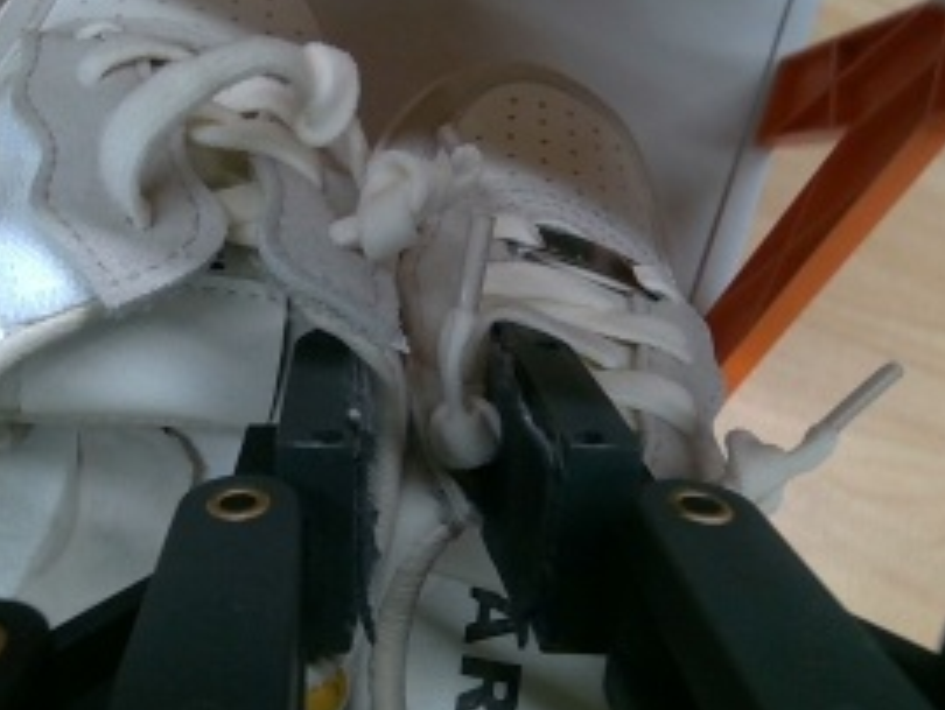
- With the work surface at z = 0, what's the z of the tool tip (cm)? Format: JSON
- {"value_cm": 9.1}
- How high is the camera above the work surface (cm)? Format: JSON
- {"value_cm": 19.7}
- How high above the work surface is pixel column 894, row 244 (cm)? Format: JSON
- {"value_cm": 0.0}
